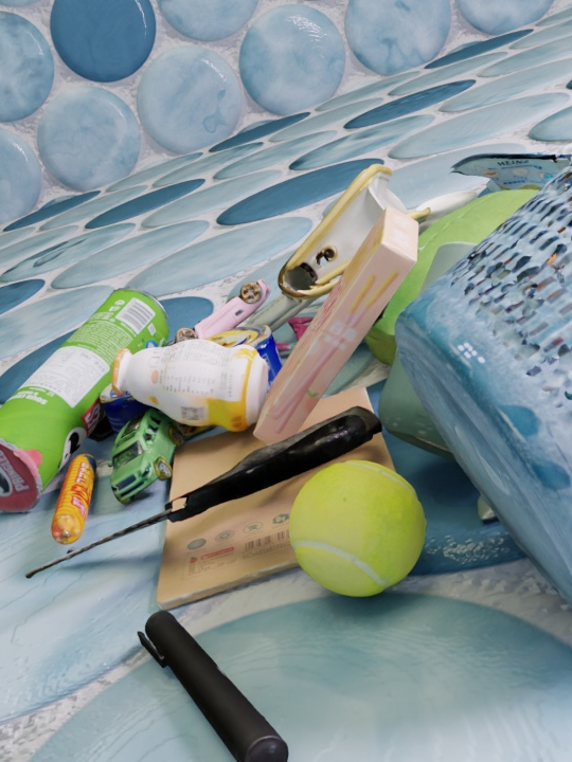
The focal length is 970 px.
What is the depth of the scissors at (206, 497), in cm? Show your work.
Opposite edges: (26, 574), (377, 418)
Real size parallel to the image plane ≈ 21.7 cm
Apparent size = √((377 − 26)² + (574 − 418)²) = 384 px
Depth = focal length × real size / apparent size = 970 × 21.7 / 384 = 54.8 cm
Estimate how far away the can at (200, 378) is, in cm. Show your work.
Opposite edges: (102, 405), (280, 367)
Real size parallel to the image plane ≈ 14.4 cm
Apparent size = √((280 − 102)² + (405 − 367)²) = 182 px
Depth = focal length × real size / apparent size = 970 × 14.4 / 182 = 76.7 cm
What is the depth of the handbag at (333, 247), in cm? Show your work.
Opposite edges: (391, 170), (244, 327)
Real size parallel to the image plane ≈ 18.1 cm
Apparent size = √((391 − 244)² + (327 − 170)²) = 215 px
Depth = focal length × real size / apparent size = 970 × 18.1 / 215 = 81.7 cm
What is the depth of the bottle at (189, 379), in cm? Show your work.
Opposite edges: (111, 370), (268, 389)
Real size parallel to the image plane ≈ 11.3 cm
Apparent size = √((268 − 111)² + (389 − 370)²) = 158 px
Depth = focal length × real size / apparent size = 970 × 11.3 / 158 = 69.4 cm
